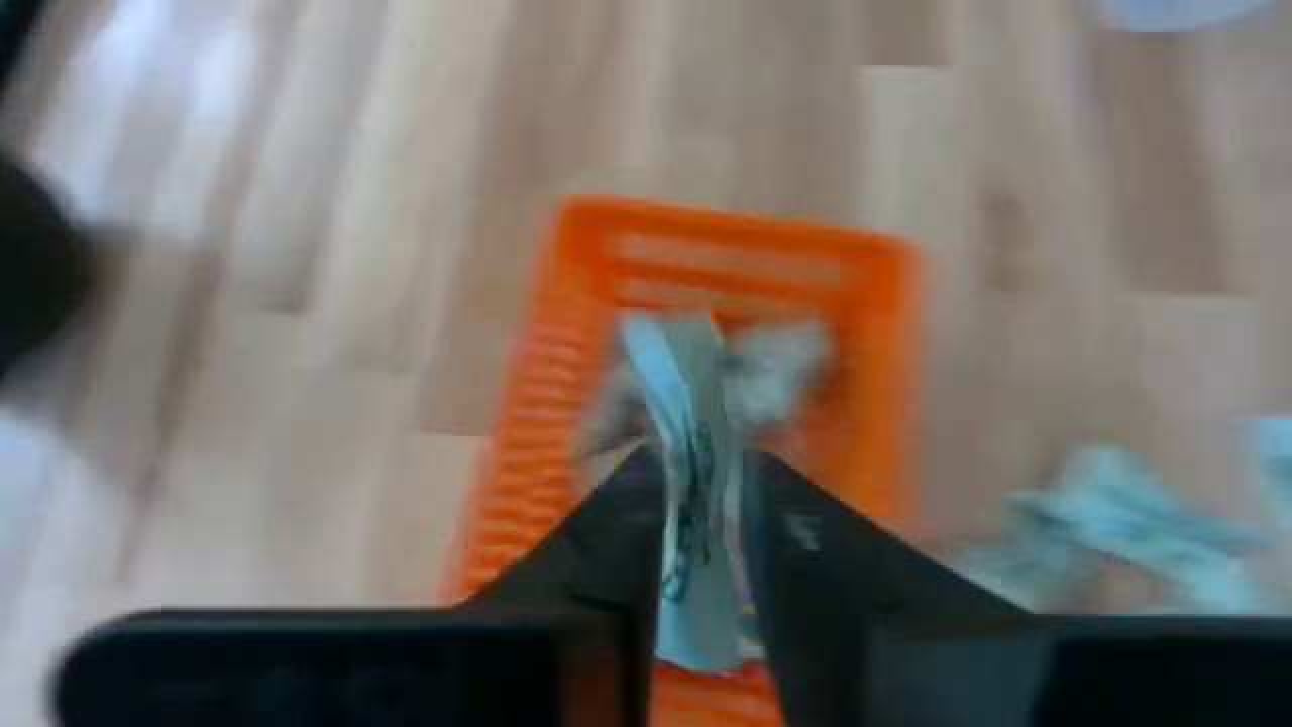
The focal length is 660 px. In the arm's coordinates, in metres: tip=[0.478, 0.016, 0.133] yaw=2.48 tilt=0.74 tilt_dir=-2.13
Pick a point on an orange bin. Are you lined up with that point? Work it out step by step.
Orange bin: at (540, 437)
Spot straight below the gripper: (718, 562)
Error right in the image ≈ -0.058 m
Error up in the image ≈ 0.039 m
Image right, in the arm's axes = (cos(yaw), sin(yaw)) = (cos(2.48), sin(2.48)) = (-0.789, 0.614)
Image up, in the arm's axes = (-sin(yaw), cos(yaw)) = (-0.614, -0.789)
Move = error right · image right + error up · image up = -0.058 · (-0.789, 0.614) + 0.039 · (-0.614, -0.789) = (0.022, -0.066) m
Target = tip + move = (0.478, 0.016) + (0.022, -0.066) = (0.500, -0.050) m
Distance to move = √(0.022² + (-0.066)²) = 0.070 m
Lined up (within 0.02 m)? 0.070 ≥ 0.02, so no
